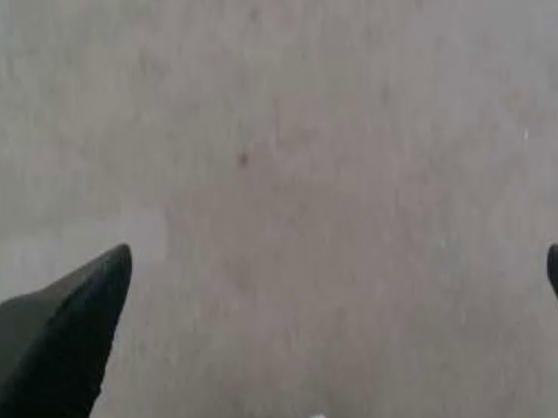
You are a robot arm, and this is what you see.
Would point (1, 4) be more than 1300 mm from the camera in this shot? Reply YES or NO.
NO
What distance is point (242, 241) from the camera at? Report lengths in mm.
372 mm
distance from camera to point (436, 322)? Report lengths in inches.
12.3 in
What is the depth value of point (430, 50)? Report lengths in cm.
44.1 cm
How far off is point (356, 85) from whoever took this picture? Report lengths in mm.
434 mm
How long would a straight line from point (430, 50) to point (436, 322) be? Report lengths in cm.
21.2 cm
